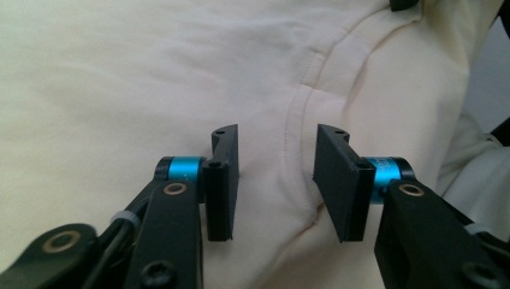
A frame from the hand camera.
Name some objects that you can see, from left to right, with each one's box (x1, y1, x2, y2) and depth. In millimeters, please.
1. cream fabric garment: [0, 0, 502, 289]; 126 mm
2. black plastic part: [0, 224, 99, 289]; 58 mm
3. black plastic part: [124, 181, 202, 289]; 57 mm
4. black plastic part: [202, 125, 239, 241]; 85 mm
5. black plastic part: [313, 124, 375, 242]; 90 mm
6. black plastic part: [375, 181, 509, 289]; 60 mm
7. cream fabric garment: [437, 113, 510, 241]; 234 mm

